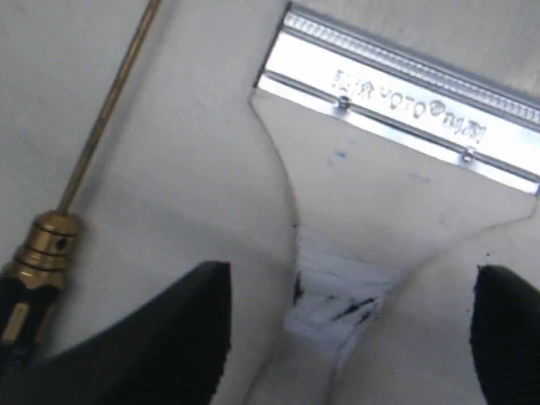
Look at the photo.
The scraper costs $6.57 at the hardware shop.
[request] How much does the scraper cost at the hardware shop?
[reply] $6.57
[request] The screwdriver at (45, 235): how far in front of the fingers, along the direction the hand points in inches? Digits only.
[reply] 1.2
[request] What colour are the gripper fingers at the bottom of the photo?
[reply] Black
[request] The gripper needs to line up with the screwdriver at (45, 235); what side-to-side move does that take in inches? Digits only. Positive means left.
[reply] 3.6
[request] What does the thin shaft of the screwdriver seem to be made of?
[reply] The shaft seems to be made of metal.
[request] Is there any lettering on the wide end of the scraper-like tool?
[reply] Yes, there is.
